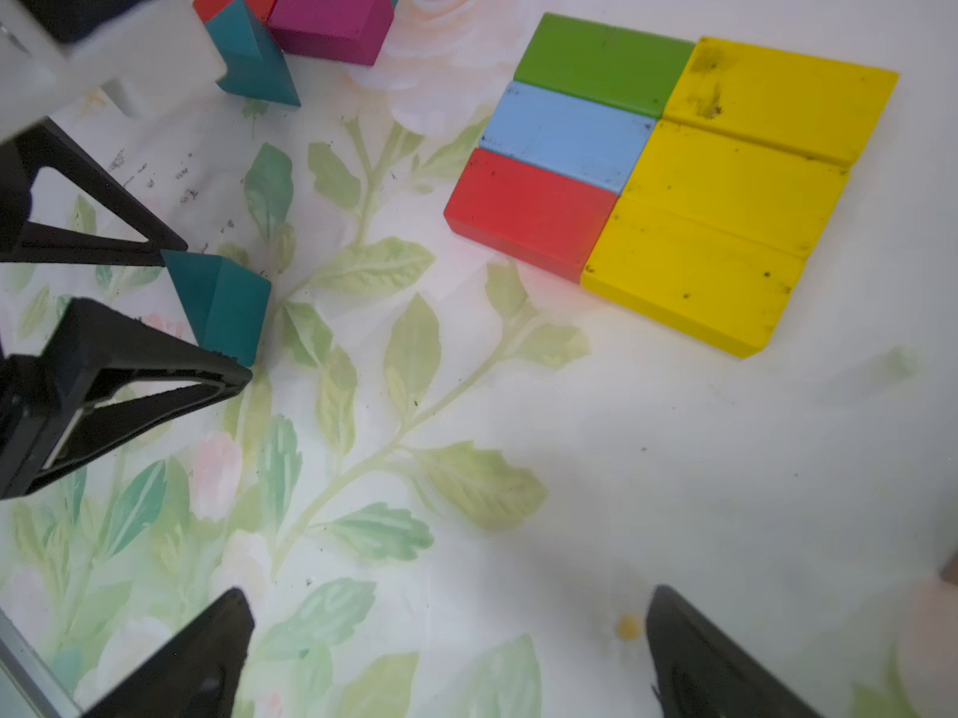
> How far sideways must you move the gripper to be aligned with the magenta block @ (331, 29)?
Left 59 millimetres.
> End effector frame, image vertical: up or down toward the magenta block @ (331, 29)?
Up.
> Advance the TCP 84 millimetres along its approach direction: would it remain short of the magenta block @ (331, 29)? Answer yes or no.
Yes.
